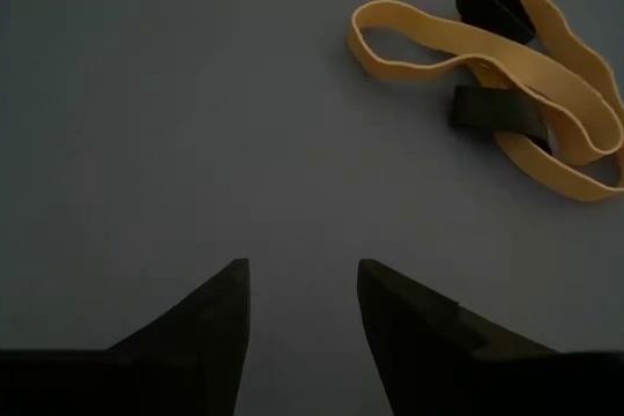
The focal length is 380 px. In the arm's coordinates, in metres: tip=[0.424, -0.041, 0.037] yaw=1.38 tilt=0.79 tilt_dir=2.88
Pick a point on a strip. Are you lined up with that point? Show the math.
Strip: at (567, 82)
Going straight down, the gripper lands at: (290, 304)
Offset right in the image ≈ 0.147 m
Offset up in the image ≈ 0.114 m
Image right, in the arm's axes = (cos(yaw), sin(yaw)) = (cos(1.38), sin(1.38)) = (0.190, 0.982)
Image up, in the arm's axes = (-sin(yaw), cos(yaw)) = (-0.982, 0.190)
Move = offset right * image right + offset up * image up = 0.147 * (0.190, 0.982) + 0.114 * (-0.982, 0.190) = (-0.084, 0.166) m
Goal = tip + move = (0.424, -0.041) + (-0.084, 0.166) = (0.340, 0.125) m
Distance to move = sqrt((-0.084)^2 + 0.166^2) = 0.186 m
Lined up (within 0.02 m)? 0.186 >= 0.02, so no
